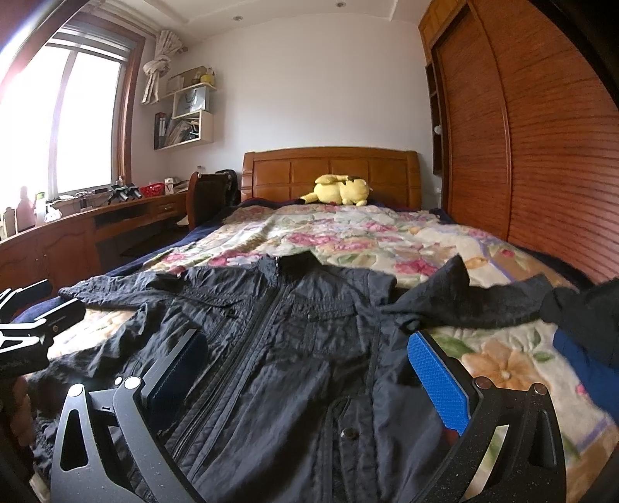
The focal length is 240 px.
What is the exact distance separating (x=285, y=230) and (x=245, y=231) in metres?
0.199

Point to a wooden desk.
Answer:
(77, 227)

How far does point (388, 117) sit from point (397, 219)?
3.218 ft

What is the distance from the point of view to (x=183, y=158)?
203.8 centimetres

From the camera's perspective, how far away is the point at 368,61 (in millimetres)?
1522

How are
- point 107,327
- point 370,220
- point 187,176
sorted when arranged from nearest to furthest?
point 107,327 < point 370,220 < point 187,176

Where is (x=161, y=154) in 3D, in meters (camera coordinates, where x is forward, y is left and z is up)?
(1.871, 1.344, 1.054)

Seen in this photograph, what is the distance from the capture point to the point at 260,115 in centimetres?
183.2

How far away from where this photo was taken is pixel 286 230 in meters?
1.221

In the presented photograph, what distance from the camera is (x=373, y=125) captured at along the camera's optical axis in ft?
5.657

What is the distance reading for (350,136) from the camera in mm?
1789

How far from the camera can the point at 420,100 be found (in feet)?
5.124

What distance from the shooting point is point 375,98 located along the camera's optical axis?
1.638 m

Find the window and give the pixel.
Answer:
(77,115)

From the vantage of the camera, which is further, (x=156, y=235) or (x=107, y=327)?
(x=156, y=235)

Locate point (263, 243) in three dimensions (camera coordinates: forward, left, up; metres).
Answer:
(1.010, 0.172, 0.095)

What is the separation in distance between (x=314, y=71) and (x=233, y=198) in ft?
4.356

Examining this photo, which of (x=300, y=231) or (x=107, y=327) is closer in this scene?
(x=107, y=327)

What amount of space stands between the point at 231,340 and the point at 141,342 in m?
0.177
